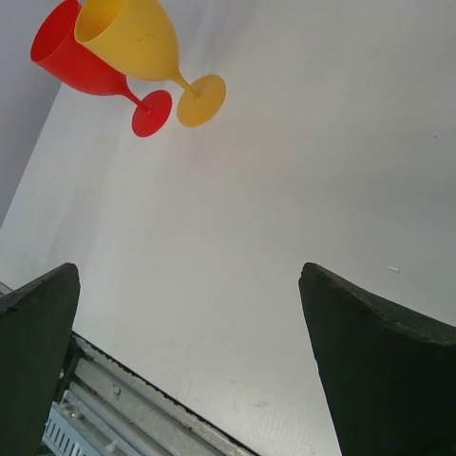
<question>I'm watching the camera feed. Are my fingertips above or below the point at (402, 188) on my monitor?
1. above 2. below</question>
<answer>2.</answer>
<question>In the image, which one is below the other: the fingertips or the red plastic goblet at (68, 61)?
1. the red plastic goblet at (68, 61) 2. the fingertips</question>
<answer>2.</answer>
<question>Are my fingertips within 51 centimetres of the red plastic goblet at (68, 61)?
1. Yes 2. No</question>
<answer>1.</answer>
